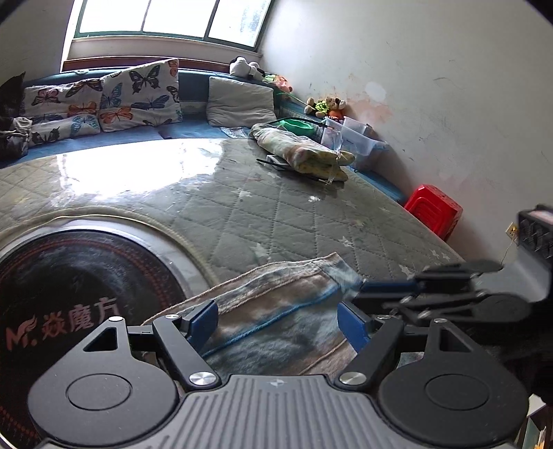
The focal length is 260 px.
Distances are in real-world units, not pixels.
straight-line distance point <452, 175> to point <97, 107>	2.32 m.
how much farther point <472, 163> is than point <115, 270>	1.05 m.
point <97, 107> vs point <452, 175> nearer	Point <97, 107>.
